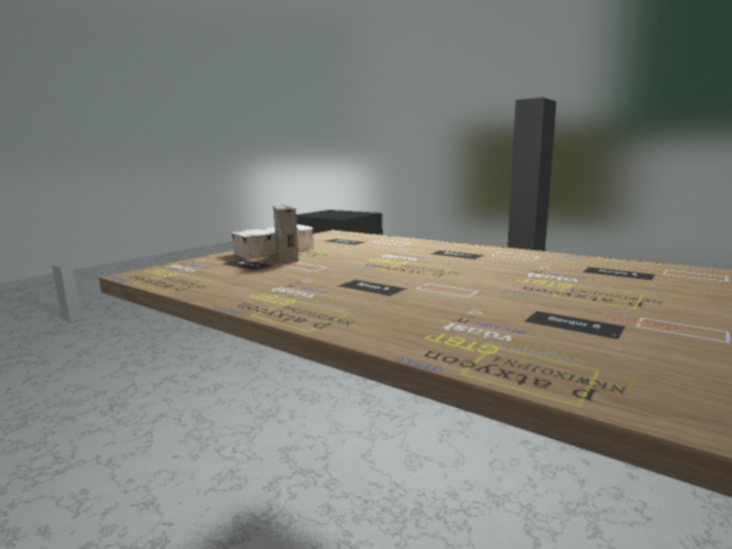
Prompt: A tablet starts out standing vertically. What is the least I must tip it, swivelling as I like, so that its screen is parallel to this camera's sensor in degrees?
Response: around 14 degrees

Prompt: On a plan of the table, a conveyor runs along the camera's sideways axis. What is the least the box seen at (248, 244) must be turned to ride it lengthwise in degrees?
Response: around 38 degrees

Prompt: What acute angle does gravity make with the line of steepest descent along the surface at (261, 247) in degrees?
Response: around 0 degrees

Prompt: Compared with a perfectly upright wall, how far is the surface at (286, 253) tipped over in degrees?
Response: around 0 degrees

